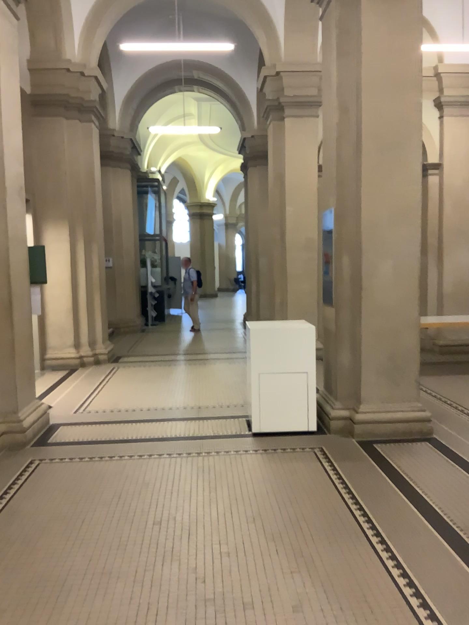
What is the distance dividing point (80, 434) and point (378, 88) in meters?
4.08

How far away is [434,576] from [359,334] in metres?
2.45

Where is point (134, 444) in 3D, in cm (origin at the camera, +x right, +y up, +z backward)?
(-86, -121, -455)

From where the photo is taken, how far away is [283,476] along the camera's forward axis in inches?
152

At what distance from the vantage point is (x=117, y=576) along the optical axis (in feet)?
8.67

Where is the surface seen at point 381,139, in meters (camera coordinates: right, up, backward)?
(1.29, 1.45, -4.57)

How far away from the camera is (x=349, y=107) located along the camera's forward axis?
472 cm

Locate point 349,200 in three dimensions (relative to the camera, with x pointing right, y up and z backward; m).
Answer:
(1.05, 0.96, -4.75)

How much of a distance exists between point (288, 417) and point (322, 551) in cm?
196

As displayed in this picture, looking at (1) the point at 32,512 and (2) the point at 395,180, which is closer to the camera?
(1) the point at 32,512

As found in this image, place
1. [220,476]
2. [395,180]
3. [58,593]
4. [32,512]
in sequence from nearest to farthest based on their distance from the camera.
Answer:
[58,593] < [32,512] < [220,476] < [395,180]

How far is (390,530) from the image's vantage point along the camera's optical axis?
304 cm

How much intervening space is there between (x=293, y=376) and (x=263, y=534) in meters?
1.88

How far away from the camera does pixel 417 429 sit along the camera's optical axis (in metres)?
4.67

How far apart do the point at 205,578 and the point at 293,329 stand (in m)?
2.57

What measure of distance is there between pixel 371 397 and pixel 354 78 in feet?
9.39

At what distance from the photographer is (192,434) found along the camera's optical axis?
15.7 feet

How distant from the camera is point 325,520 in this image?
318 centimetres

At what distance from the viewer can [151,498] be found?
351cm

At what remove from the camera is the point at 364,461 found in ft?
13.5

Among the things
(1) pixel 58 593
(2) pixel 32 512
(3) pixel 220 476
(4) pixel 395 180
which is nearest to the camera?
(1) pixel 58 593

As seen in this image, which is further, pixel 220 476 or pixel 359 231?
pixel 359 231

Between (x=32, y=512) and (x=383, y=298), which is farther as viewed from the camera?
(x=383, y=298)
